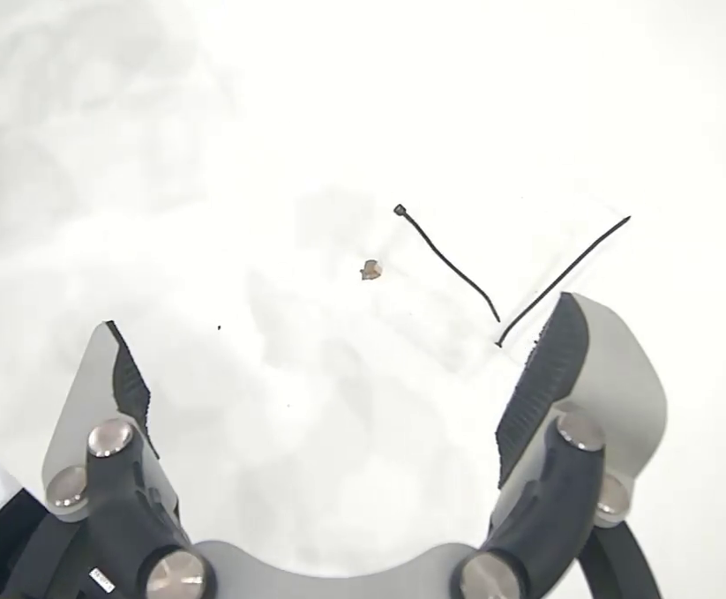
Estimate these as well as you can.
**the depth at point [407, 43]? Answer in inches. No need to be exact. Digits only.**
10

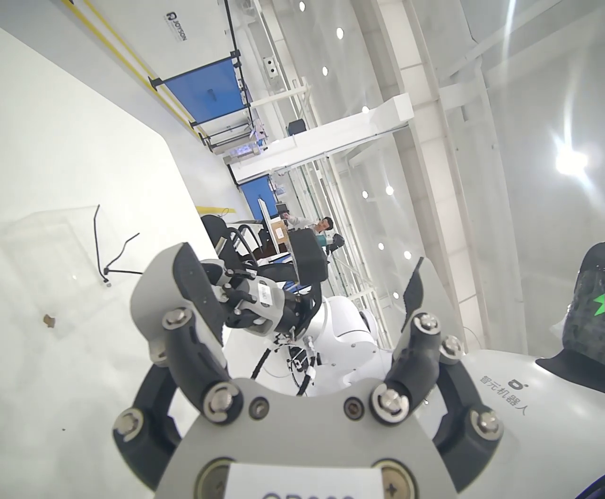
**the depth at point [529, 100]? Answer in inches. No need to be exact. Digits only.**
101

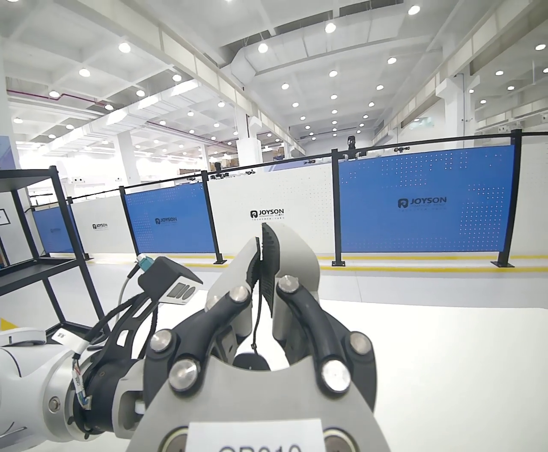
**the depth at point [473, 160]? Answer in inches. No need to be exact. Digits only.**
64

